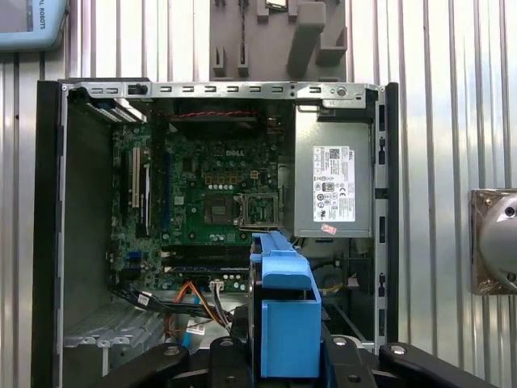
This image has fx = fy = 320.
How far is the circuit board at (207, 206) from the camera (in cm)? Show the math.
Actual size ~ 24.5 cm
Endpoints: (112, 204), (279, 209)
Apparent size = sqrt((279 - 112)**2 + (209 - 204)**2) = 167 px
Distance = focal length * actual size / apparent size = 320 * 24.5 / 167 = 46.9 cm
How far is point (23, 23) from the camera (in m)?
0.461
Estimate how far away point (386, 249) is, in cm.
31.7
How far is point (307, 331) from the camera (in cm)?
10.9
